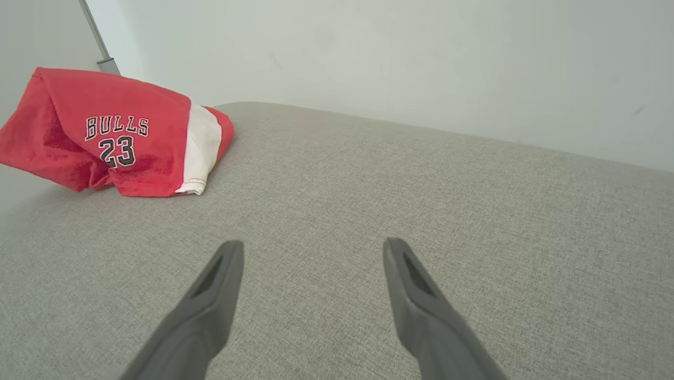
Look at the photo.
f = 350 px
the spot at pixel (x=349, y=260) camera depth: 9.1 inches
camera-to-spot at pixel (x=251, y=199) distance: 12.2 inches
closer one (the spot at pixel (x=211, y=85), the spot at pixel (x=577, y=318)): the spot at pixel (x=577, y=318)
